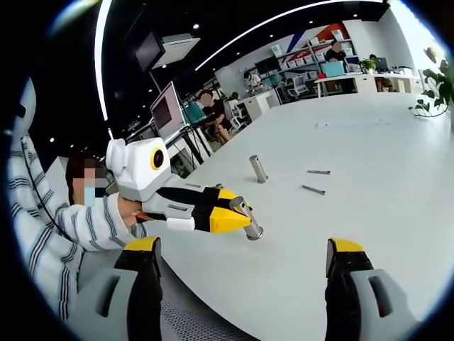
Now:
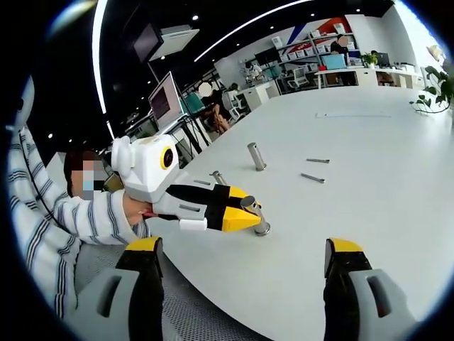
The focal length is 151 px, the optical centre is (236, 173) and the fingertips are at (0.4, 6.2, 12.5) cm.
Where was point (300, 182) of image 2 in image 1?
[301, 194]
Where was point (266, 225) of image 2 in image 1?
[259, 229]
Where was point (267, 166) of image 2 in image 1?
[269, 178]
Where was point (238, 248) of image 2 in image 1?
[233, 253]
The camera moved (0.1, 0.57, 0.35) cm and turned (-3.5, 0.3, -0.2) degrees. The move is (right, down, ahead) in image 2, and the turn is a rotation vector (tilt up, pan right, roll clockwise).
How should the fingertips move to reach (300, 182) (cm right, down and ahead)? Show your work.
Match in image 1: (301, 194)
Lens distortion: small
Corrected for the turn = (301, 194) rotated by (3.5, -0.3, 0.2) degrees = (300, 185)
Disparity in y = 185 − 182 = 3 px, too small to triangulate
Depth ≈ 25.7 cm
Right of the camera ≈ 11.5 cm
Down from the camera ≈ 1.6 cm
Offset = (right, down, depth) − fingertips = (11.5, 1.6, 25.7) − (0.4, 6.2, 12.5) = (11.1, -4.6, 13.2) cm
Between the fingers? no
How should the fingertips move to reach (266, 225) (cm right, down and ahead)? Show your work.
Match in image 1: (259, 229)
Lens distortion: small
Corrected for the turn = (259, 229) rotated by (3.5, -0.3, 0.2) degrees = (258, 219)
Disparity in x = 258 − 266 = -8 px, too small to triangulate
Depth ≈ 20.4 cm
Right of the camera ≈ 4.2 cm
Down from the camera ≈ 7.4 cm
Offset = (right, down, depth) − fingertips = (4.2, 7.4, 20.4) − (0.4, 6.2, 12.5) = (3.8, 1.2, 7.9) cm
Between the fingers? no
